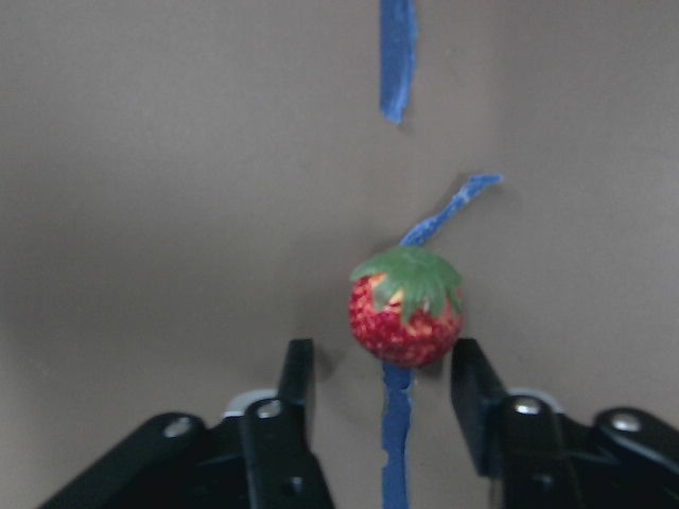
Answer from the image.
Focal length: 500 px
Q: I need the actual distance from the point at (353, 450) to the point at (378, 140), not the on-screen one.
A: ~10.3 cm.
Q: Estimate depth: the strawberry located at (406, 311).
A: ~12.3 cm.
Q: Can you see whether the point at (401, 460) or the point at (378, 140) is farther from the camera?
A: The point at (401, 460).
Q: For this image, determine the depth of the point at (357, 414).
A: ~16.3 cm.
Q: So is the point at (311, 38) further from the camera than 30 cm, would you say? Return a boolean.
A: False
